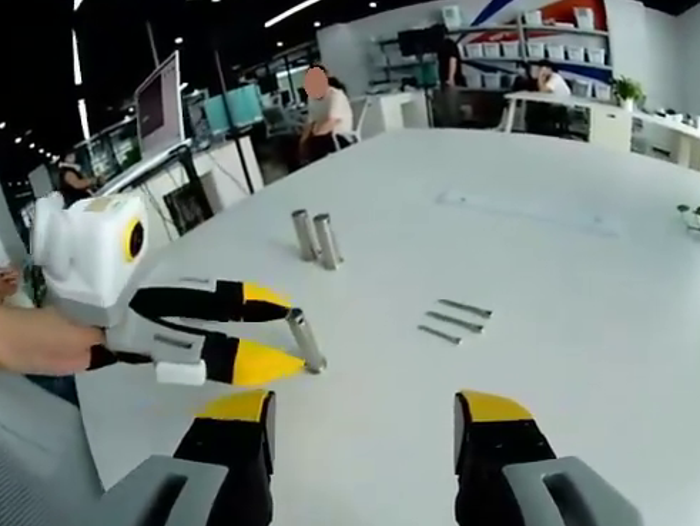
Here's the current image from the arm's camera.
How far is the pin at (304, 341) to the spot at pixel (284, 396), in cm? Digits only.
5.2
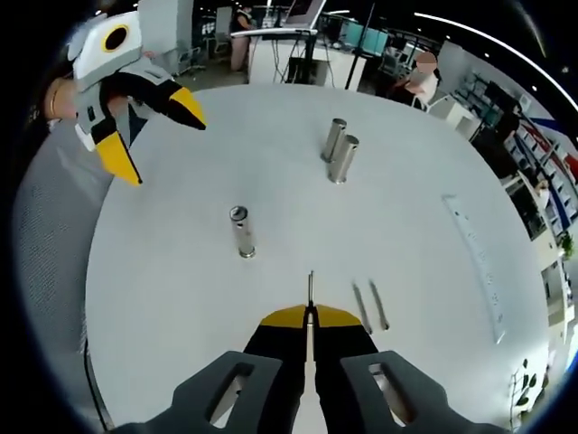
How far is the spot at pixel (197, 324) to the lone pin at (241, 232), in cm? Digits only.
9.6
